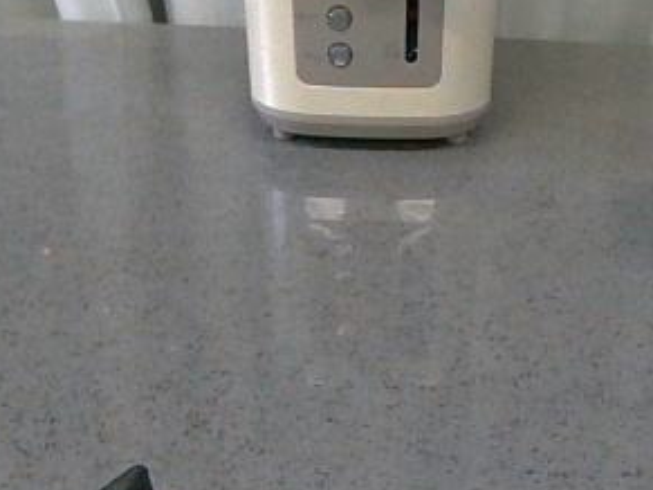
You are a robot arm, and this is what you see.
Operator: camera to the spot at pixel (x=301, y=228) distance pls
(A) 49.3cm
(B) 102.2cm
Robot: (A) 49.3cm
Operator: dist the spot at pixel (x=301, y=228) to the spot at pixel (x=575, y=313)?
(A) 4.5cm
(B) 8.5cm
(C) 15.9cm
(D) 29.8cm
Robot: (C) 15.9cm
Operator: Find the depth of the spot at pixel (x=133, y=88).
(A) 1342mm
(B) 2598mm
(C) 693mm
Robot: (C) 693mm
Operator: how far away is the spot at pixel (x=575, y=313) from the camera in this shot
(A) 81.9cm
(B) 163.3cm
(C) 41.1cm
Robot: (C) 41.1cm
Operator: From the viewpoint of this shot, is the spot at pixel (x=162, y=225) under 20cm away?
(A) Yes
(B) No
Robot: (B) No
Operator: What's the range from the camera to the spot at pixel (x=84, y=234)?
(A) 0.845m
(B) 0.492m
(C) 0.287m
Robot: (B) 0.492m
